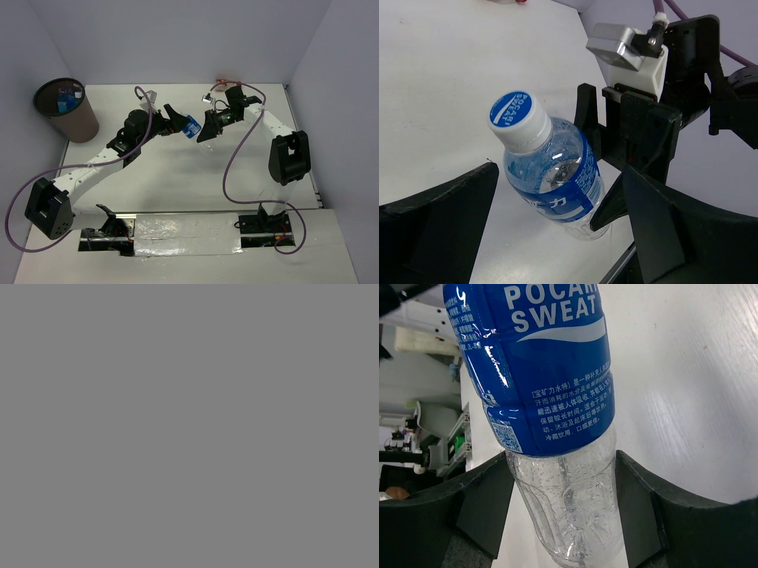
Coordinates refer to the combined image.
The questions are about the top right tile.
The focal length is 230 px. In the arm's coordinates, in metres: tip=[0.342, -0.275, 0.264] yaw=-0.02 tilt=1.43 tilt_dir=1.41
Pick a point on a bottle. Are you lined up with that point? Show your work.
Bottle: pixel (550, 177)
Going straight down, the gripper lands at: (558, 170)
Error right in the picture ≈ -0.003 m
Error up in the picture ≈ -0.004 m
Picture right, in the arm's axes = (cos(yaw), sin(yaw)) = (cos(-0.02), sin(-0.02)) = (1.000, -0.020)
Picture up, in the arm's axes = (-sin(yaw), cos(yaw)) = (0.020, 1.000)
Move = error right × picture right + error up × picture up = -0.003 × (1.000, -0.020) + (-0.004) × (0.020, 1.000) = (-0.003, -0.004) m
Target = tip + move = (0.342, -0.275) + (-0.003, -0.004) = (0.339, -0.279) m
Length of the move = √((-0.003)² + (-0.004)²) = 0.005 m
Lined up (within 0.02 m)? 0.005 < 0.02, so yes
